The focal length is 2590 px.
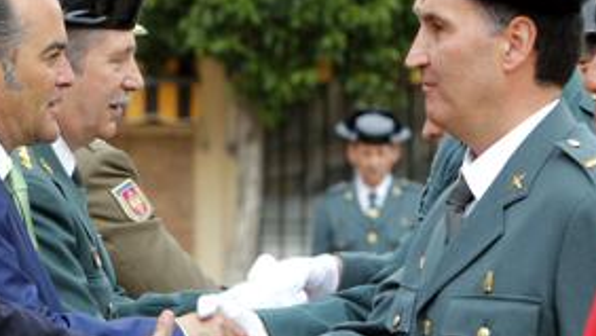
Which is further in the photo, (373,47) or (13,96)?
(373,47)

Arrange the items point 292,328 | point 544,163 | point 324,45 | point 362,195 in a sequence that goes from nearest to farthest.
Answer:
point 544,163 → point 292,328 → point 362,195 → point 324,45

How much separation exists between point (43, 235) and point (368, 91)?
13922 mm

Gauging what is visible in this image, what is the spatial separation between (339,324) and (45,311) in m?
0.85

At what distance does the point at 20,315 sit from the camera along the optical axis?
15.1 ft

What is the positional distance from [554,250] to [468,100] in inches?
14.3

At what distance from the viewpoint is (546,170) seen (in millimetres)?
4555

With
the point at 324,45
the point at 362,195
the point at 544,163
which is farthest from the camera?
the point at 324,45

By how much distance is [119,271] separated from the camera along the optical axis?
6515mm

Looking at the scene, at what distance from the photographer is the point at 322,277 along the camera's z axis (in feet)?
20.1

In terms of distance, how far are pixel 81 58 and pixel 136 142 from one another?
14.8 m

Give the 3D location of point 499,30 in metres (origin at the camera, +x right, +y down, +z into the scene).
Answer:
(0.36, -0.25, 4.65)

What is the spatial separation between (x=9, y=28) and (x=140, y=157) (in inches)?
615

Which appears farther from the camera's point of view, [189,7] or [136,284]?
[189,7]

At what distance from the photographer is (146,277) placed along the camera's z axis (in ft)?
21.4

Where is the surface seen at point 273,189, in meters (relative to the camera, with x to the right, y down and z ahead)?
(-0.20, 0.17, 21.05)

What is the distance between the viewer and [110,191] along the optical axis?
21.5 feet

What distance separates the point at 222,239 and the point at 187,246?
296 millimetres

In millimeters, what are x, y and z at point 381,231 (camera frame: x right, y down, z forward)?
(455, 346, 14116)

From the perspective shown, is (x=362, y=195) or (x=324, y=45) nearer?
(x=362, y=195)

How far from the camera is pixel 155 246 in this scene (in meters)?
6.56

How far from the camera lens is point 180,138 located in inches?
821

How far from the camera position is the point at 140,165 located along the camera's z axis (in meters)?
20.8
